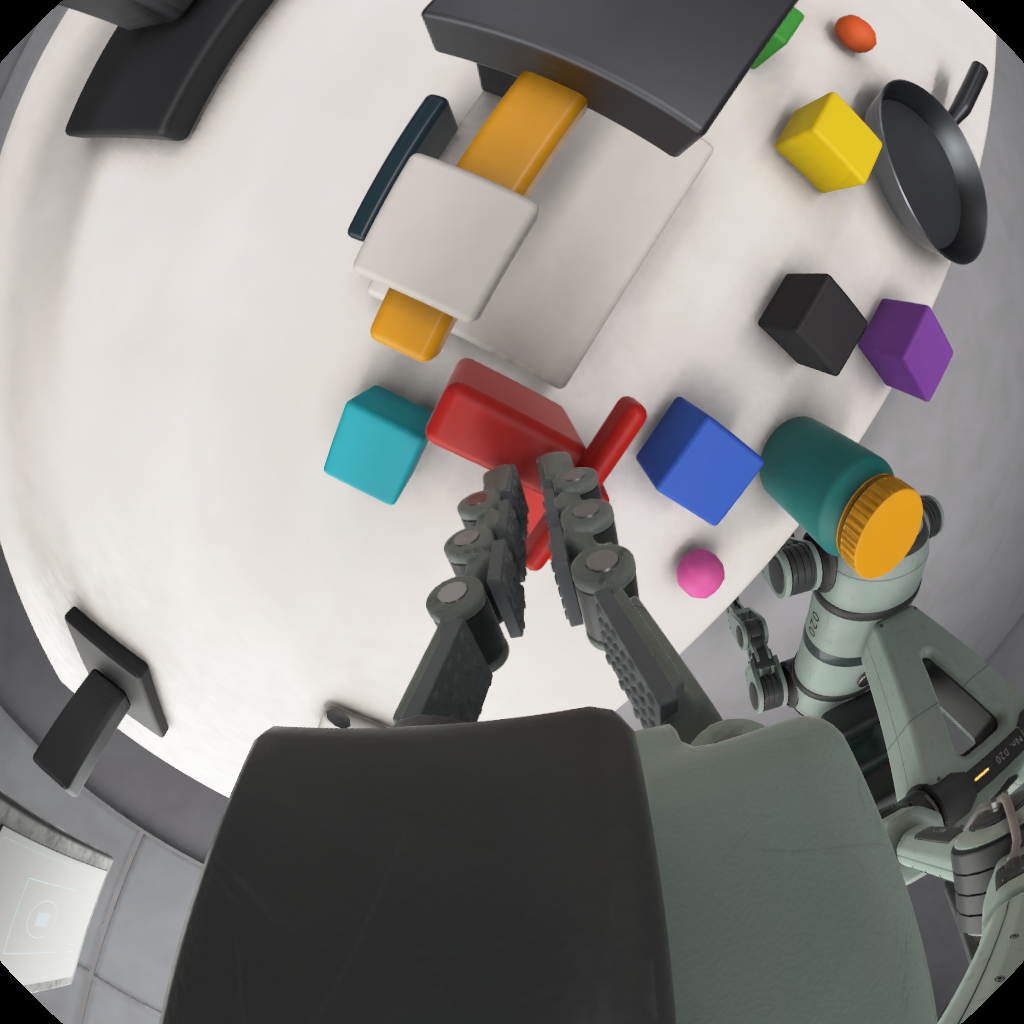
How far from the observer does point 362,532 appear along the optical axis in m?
0.343

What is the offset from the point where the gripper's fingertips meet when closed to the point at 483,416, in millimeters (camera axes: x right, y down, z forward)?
(-19, -37, 15)

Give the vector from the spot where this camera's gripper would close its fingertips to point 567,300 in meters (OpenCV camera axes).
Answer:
(0.025, -0.121, 0.067)

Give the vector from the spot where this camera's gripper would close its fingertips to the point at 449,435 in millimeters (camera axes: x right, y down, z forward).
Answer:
(-34, -29, 18)

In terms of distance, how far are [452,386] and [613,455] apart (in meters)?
0.070

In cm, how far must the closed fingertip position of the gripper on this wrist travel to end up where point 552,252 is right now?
15.7

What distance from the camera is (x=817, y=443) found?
23.6 centimetres

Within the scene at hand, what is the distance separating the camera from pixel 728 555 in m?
0.347

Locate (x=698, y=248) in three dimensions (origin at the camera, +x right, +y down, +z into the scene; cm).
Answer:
(13.1, -18.5, 22.6)

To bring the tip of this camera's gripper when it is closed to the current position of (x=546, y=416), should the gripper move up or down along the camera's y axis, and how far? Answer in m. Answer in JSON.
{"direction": "up", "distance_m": 0.042}

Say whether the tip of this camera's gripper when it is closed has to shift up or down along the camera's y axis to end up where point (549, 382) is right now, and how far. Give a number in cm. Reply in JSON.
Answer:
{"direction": "up", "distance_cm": 7.7}

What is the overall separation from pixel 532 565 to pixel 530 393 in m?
0.093

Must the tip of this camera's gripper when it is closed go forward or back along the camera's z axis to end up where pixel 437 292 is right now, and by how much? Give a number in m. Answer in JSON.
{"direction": "back", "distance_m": 0.075}

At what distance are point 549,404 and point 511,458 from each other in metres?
0.059

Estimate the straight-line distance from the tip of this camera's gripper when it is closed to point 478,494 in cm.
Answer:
2.2

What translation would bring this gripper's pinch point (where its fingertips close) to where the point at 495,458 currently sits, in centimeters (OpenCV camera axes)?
(-1.5, -2.0, 2.4)

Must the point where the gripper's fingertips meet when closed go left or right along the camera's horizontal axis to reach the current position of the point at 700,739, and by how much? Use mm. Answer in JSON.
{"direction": "right", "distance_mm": 19}

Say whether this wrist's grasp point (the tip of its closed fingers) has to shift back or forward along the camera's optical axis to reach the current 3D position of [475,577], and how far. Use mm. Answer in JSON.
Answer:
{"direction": "back", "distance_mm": 45}

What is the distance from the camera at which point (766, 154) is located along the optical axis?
0.180 metres

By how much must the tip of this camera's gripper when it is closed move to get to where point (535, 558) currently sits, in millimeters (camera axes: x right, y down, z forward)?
(3, 23, 34)
